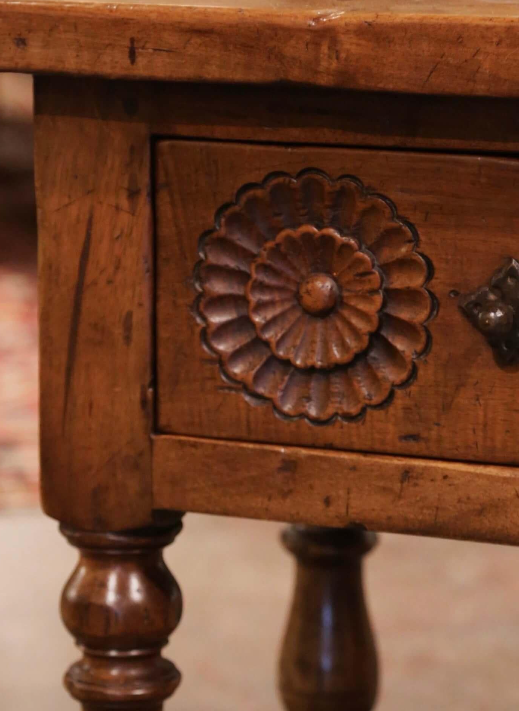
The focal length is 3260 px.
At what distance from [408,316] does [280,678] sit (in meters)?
1.05

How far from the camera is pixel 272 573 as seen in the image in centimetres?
466

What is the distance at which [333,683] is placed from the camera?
109 inches

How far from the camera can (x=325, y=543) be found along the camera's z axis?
2.73 m

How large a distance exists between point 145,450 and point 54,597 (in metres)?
2.53

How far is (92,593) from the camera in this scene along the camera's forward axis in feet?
6.57

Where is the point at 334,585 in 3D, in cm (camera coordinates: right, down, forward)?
(6, 20, 276)

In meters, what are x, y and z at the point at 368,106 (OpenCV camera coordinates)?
(0.06, -0.14, 1.78)

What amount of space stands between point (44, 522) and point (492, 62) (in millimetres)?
3390

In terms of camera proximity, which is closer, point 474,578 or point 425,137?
point 425,137

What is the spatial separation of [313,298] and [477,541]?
249mm

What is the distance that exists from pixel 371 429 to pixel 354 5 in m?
0.24

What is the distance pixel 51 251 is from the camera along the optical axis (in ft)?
6.36

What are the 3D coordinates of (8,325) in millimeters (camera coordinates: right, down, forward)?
(-546, -66, 7096)

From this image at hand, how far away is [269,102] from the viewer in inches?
71.4

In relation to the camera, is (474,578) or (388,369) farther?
(474,578)

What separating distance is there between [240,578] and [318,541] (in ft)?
6.16

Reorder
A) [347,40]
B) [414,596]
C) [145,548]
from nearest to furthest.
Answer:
[347,40] < [145,548] < [414,596]

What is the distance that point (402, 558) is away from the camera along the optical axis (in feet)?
15.6

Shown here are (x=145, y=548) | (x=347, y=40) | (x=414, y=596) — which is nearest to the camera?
(x=347, y=40)

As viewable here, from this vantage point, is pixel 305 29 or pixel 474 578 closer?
pixel 305 29

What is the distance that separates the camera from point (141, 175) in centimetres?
187

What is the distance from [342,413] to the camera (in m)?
1.85
